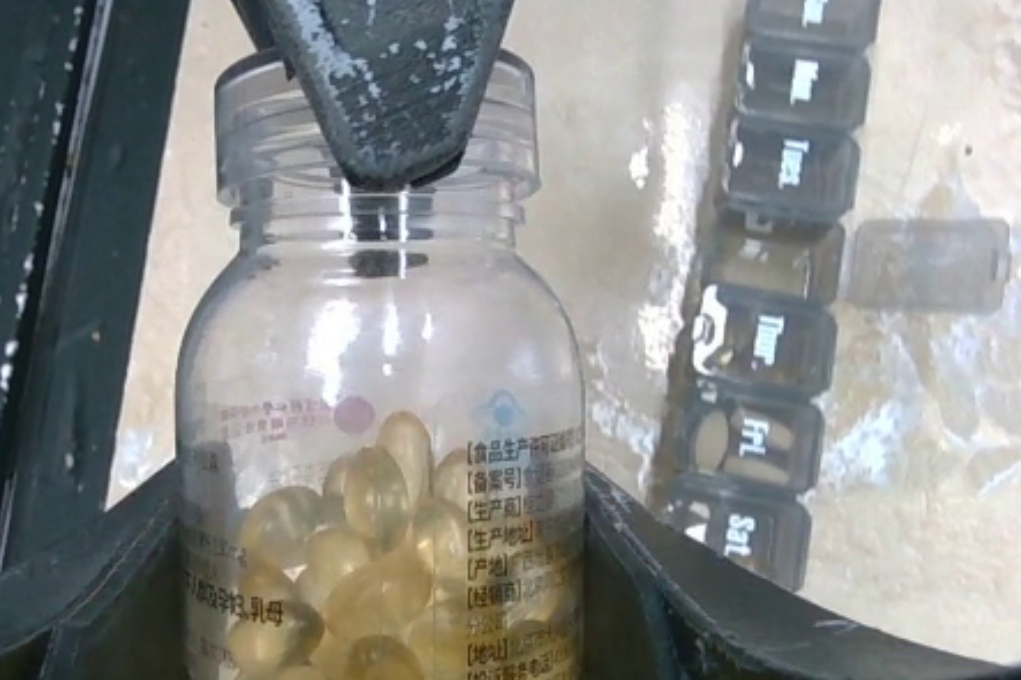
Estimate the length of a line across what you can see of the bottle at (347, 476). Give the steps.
Physical span ≈ 4.7 cm
Edges: (183, 476), (581, 476)
Apparent span = 581 - 183 = 398 px
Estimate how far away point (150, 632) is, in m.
0.094
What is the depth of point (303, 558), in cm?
9.7
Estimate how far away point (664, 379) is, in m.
0.286
